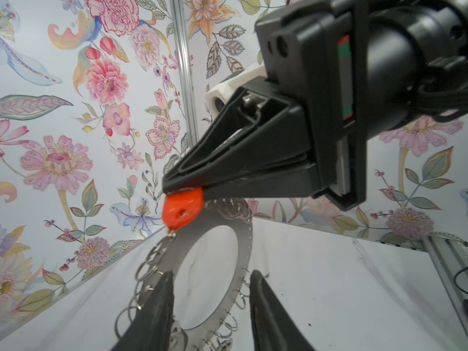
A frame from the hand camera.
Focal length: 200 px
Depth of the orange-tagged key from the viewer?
approx. 3.9 inches
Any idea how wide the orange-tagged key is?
approx. 0.8 inches
